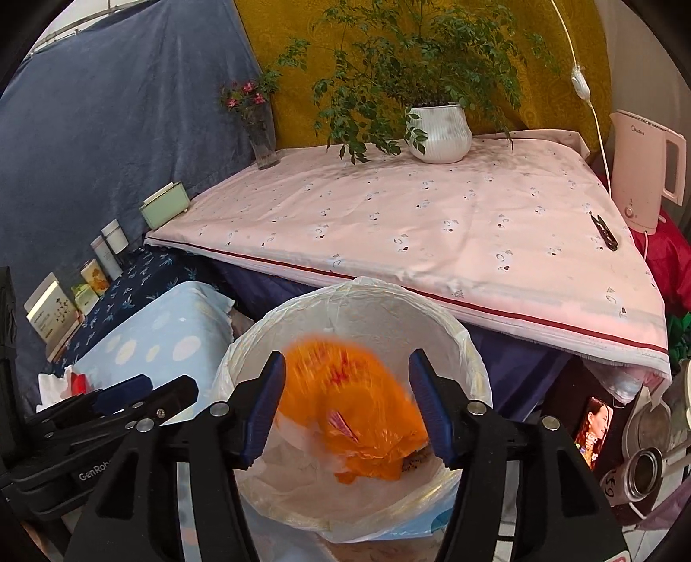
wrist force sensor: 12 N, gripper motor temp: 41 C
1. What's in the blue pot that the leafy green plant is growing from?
The pot with the leafy plant is white, not blue, and I can't see what's inside it beyond the plant.
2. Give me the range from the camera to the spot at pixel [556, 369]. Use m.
0.380 metres.
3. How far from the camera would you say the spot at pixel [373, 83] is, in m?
The camera is 0.476 metres from the spot at pixel [373, 83].
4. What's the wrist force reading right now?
The wrist force sensor reads 12 N.
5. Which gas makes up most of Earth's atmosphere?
Nitrogen, about 78%
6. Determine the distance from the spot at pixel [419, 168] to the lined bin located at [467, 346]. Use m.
About 0.456 metres, straight-line.
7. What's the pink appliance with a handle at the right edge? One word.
Kettle
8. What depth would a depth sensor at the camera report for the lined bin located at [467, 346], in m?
Somewhere near 0.209 metres.
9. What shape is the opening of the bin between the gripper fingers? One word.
Round
